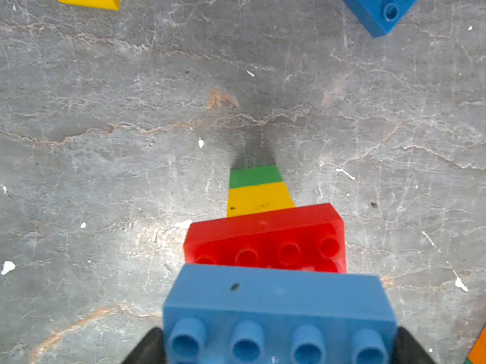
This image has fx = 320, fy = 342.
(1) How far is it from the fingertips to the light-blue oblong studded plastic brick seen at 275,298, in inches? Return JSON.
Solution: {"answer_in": 0.6}
